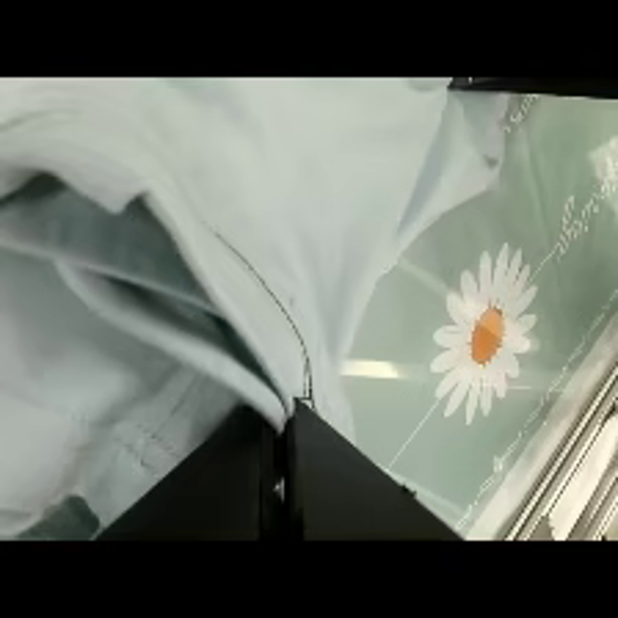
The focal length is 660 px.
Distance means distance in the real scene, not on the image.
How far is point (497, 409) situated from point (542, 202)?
0.148 metres

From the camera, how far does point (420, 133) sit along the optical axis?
1.111 feet

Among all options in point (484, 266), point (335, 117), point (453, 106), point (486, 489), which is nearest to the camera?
point (335, 117)

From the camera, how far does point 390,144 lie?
0.324 m

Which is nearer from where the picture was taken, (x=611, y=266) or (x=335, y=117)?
(x=335, y=117)

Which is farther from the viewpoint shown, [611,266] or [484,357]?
[611,266]

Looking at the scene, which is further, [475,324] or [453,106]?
[475,324]

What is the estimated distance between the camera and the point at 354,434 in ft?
1.213

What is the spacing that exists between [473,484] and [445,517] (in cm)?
3.3

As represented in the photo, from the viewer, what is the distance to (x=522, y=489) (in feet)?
1.763

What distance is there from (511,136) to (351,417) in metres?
0.196

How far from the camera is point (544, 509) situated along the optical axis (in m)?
0.544

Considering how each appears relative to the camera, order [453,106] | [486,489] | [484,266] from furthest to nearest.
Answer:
[486,489] → [484,266] → [453,106]

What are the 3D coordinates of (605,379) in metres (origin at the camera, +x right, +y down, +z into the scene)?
(0.286, 0.054, 0.596)

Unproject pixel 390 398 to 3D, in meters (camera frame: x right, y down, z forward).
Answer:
(0.059, 0.046, 0.385)

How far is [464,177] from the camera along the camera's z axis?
375 mm

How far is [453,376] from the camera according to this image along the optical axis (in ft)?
1.396

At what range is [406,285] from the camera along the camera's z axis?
14.51 inches

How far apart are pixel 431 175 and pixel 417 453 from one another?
0.175m

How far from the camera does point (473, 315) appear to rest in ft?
1.385

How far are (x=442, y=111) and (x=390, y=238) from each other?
7.2 cm

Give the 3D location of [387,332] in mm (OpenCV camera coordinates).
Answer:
(55, 7, 367)

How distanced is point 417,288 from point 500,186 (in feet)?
0.298
